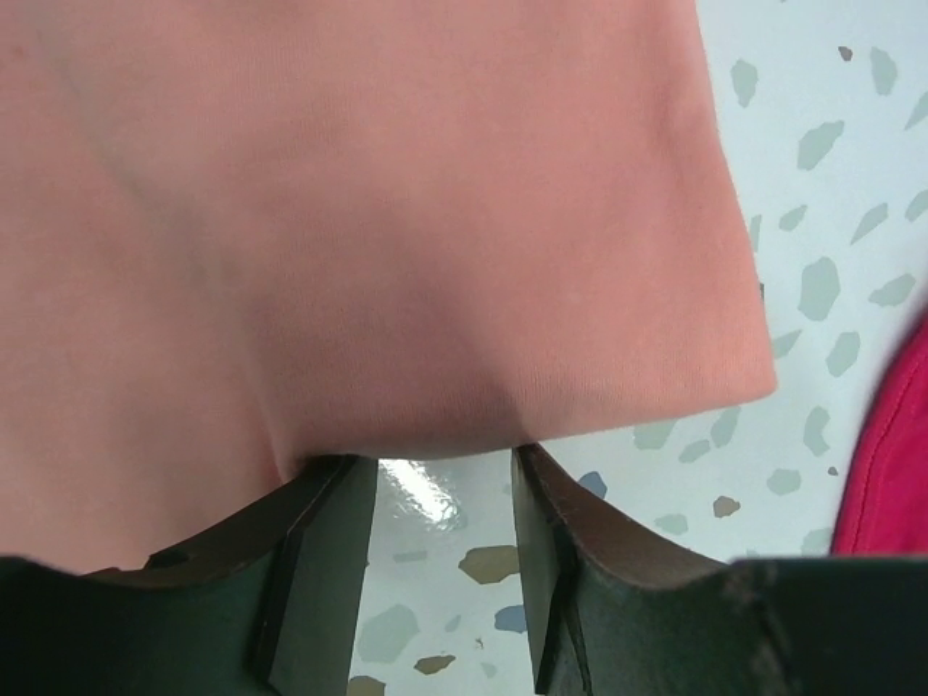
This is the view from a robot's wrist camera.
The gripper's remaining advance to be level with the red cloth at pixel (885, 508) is 1.4 centimetres.
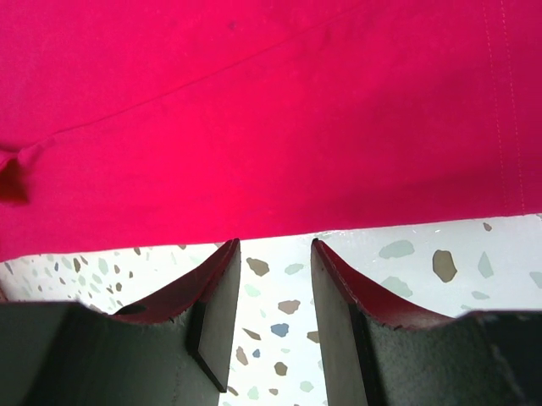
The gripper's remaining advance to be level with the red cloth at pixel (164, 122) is 12.4 centimetres.
